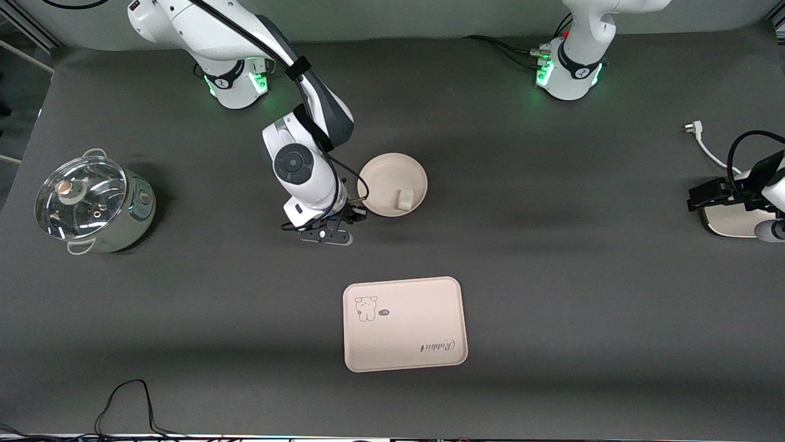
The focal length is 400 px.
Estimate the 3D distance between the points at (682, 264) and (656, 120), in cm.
44.2
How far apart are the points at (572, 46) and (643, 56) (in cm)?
37.5
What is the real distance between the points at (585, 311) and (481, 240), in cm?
31.0
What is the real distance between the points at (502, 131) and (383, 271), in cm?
54.8
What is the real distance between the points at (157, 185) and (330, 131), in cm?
75.1
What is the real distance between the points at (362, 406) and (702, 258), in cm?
94.6
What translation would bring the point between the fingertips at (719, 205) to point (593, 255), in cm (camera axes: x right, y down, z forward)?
-1.6, 11.6, 38.5
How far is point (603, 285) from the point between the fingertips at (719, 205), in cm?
40.5
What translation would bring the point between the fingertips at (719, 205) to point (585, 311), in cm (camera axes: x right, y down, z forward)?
-6.1, 25.2, 33.8
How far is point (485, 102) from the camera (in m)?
1.237
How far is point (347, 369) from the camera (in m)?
0.980
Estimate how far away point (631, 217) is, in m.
1.085
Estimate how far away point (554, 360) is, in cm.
96.9
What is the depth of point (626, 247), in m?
1.056
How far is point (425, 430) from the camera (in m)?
0.929
